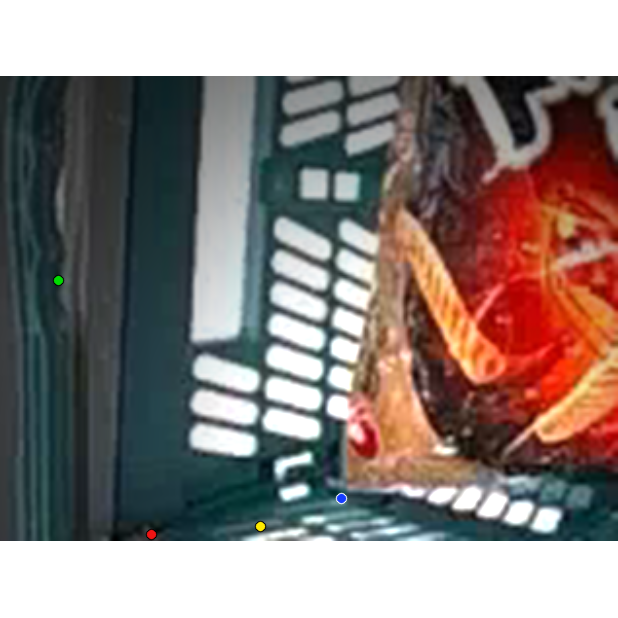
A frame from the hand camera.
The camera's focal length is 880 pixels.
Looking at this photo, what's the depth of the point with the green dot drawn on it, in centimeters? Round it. 21cm
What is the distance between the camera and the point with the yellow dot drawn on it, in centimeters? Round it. 24cm
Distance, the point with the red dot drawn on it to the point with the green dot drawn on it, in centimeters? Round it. 7cm
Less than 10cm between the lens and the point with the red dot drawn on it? no
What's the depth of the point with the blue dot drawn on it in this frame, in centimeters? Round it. 27cm
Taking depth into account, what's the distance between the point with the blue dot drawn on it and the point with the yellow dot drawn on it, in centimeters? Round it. 3cm
